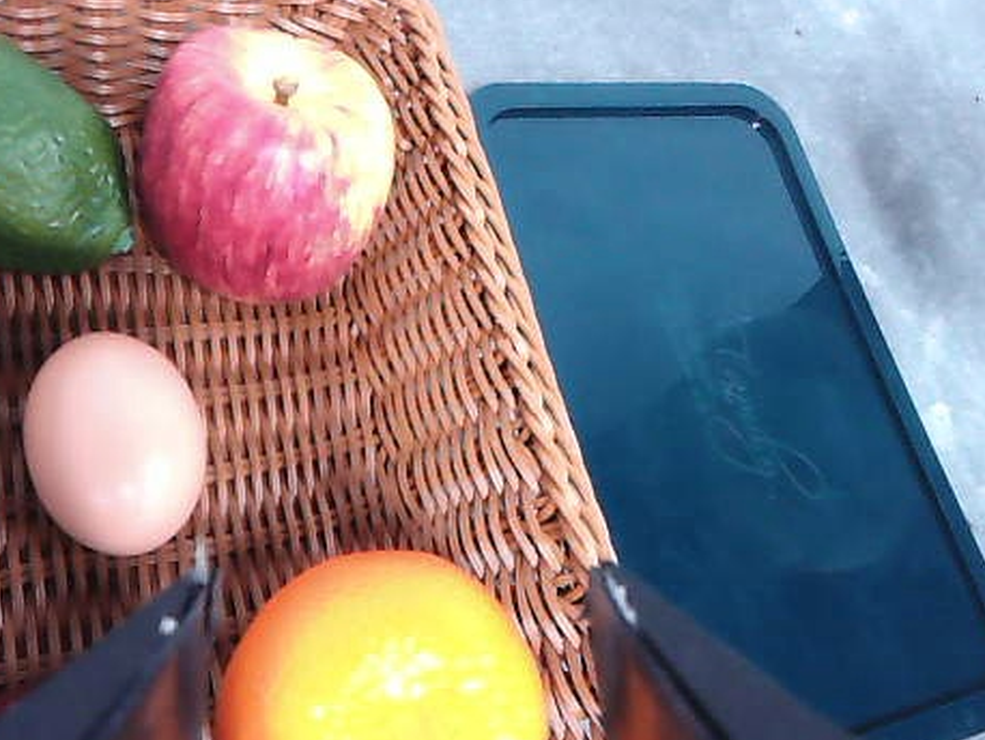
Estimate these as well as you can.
### Looking at this photo, what's the depth of the orange fruit? A rough figure will do.
21 cm

### will need to grip the red-yellow apple, how wide is it
A rough figure will do.
7 cm

### what is distance of the egg to the camera
A rough figure will do.
24 cm

